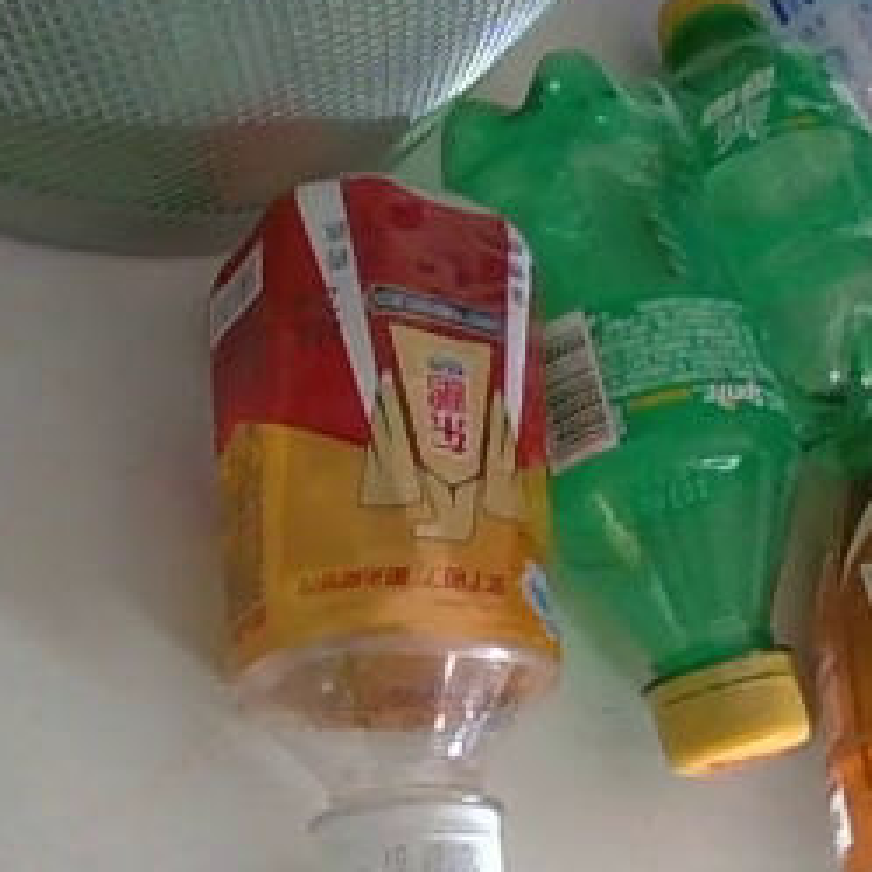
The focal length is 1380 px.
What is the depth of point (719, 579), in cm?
27.9
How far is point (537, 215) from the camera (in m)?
0.301
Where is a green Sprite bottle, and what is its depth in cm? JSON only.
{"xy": [674, 450], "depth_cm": 27.7}
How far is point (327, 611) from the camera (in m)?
0.222
